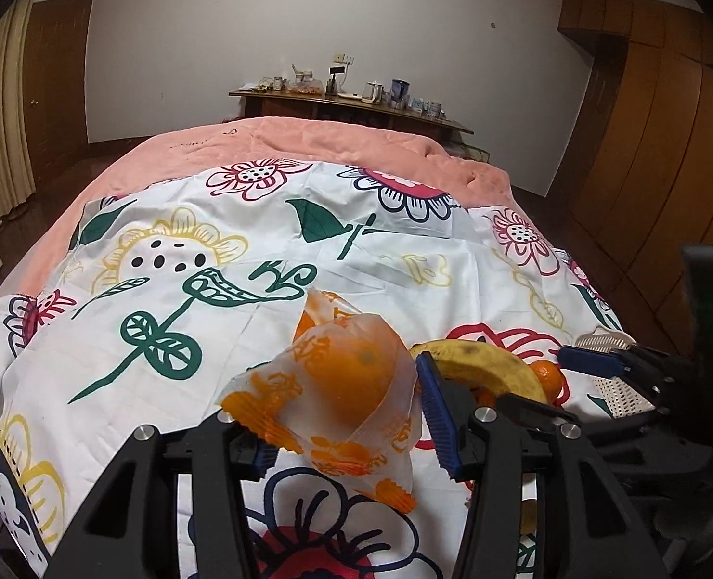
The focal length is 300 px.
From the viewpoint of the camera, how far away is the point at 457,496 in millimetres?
143

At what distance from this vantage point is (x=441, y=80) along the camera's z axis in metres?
2.166

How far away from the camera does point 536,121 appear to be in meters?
2.346

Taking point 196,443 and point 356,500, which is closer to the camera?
point 196,443

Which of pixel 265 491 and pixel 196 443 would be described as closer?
pixel 196 443

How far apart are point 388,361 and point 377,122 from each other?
8.128 ft

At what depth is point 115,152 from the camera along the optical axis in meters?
2.109

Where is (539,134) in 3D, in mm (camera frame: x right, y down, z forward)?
(2003, -1681, 2452)

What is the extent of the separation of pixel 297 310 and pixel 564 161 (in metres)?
3.687

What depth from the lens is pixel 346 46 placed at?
195.2 cm

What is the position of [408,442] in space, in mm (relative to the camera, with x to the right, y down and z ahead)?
(20, 60, 104)

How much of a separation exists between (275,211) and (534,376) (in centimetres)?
41.7

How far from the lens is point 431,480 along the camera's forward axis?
0.483 feet

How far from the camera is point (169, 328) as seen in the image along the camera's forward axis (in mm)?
161

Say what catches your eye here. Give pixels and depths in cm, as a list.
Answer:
- translucent orange-printed bag (343, 383): 8.6 cm

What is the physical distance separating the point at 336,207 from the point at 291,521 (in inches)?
16.46

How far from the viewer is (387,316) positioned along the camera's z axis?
0.250 m

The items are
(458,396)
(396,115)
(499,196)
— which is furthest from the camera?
(396,115)
